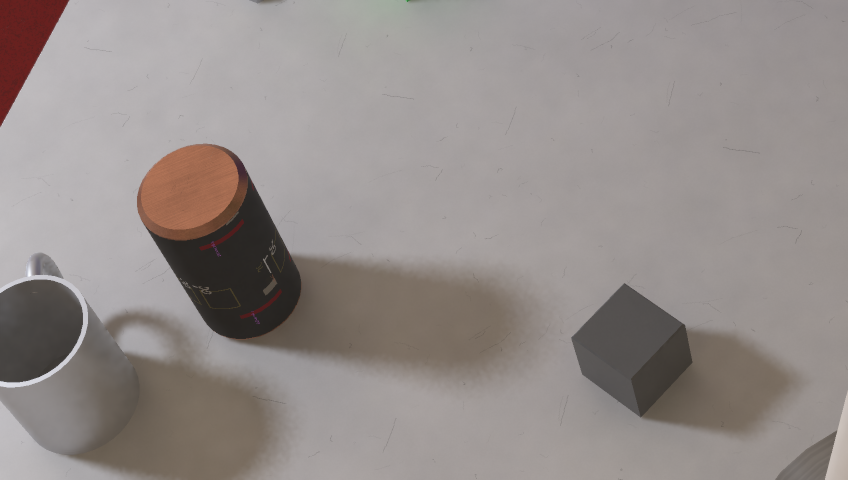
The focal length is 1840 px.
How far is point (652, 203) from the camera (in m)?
1.12
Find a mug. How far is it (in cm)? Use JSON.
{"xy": [80, 383], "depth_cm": 105.8}
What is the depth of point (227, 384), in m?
1.11
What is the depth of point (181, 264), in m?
1.06
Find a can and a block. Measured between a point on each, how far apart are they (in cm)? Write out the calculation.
Can: at (219, 240), depth ≈ 103.7 cm
Block: at (632, 349), depth ≈ 101.3 cm
Gap in the image plane ≈ 23.8 cm
Depth gap = 103.7 - 101.3 = 2.4 cm
Straight-line distance = sqrt(gap in the image plane^2 + depth gap^2) = sqrt(23.8^2 + 2.4^2) = 23.9 cm
